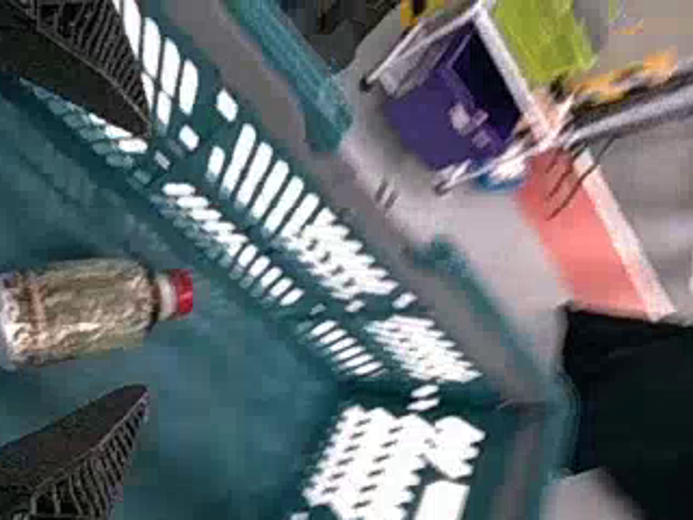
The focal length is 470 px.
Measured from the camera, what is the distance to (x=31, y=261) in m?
0.346

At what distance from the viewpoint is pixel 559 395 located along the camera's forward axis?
342mm

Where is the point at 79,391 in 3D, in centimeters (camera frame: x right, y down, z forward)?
(-20.6, 10.1, 35.7)

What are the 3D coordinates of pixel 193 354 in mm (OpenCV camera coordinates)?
(-138, 85, 421)

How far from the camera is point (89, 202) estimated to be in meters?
0.377

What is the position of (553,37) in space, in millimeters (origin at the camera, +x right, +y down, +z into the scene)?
(647, -695, 1461)

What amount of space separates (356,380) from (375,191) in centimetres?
28.0

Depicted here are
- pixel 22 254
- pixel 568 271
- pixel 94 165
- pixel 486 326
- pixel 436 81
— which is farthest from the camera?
pixel 568 271

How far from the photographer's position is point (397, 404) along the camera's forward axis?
452mm

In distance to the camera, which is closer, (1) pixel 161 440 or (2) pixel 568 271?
(1) pixel 161 440

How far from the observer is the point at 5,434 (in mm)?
322

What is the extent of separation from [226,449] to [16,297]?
9.10 inches

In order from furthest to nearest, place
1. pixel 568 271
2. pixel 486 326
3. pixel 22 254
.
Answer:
1. pixel 568 271
2. pixel 22 254
3. pixel 486 326

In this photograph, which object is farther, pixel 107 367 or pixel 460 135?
pixel 460 135

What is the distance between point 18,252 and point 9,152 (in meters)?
0.076

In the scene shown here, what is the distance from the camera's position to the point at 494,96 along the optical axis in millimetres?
1750

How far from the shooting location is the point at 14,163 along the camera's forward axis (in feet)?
1.141

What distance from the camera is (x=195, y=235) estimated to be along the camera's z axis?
408mm

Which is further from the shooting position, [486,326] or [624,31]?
[624,31]

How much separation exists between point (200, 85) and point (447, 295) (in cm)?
19.1

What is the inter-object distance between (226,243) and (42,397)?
17.8 centimetres

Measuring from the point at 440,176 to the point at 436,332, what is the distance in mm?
1852

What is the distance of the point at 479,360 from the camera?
333mm
